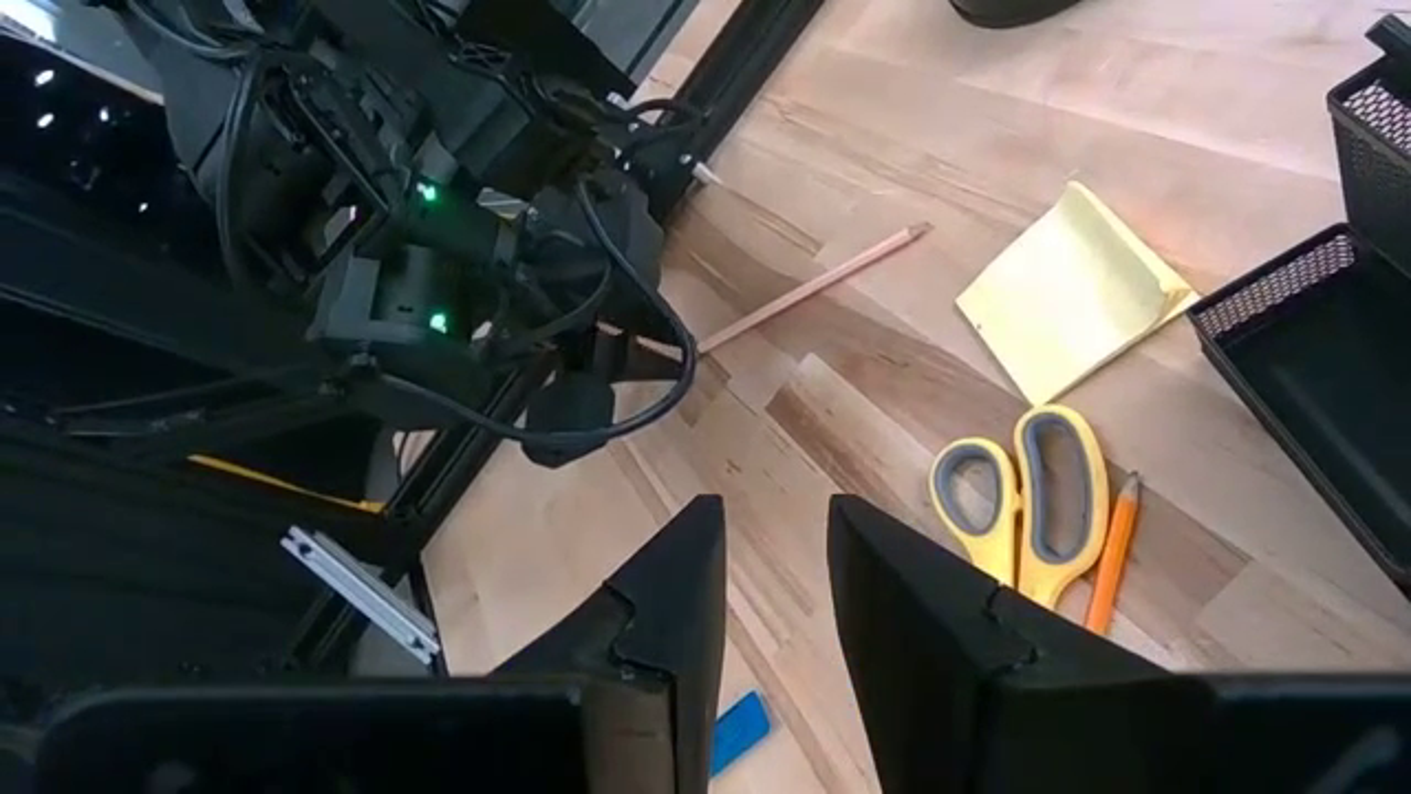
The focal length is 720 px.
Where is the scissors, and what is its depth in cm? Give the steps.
Pixel: (1046, 570)
Opposite edges: (962, 542), (1106, 481)
Apparent span = √((1106 - 962)² + (542 - 481)²) = 156 px
Physical span ≈ 6.1 cm
Distance = focal length × physical span / apparent span = 720 × 6.1 / 156 = 28.2 cm
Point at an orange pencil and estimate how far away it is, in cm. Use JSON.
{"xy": [1125, 514], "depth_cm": 26.9}
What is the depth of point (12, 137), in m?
2.414
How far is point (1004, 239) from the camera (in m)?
0.357
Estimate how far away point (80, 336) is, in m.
2.207
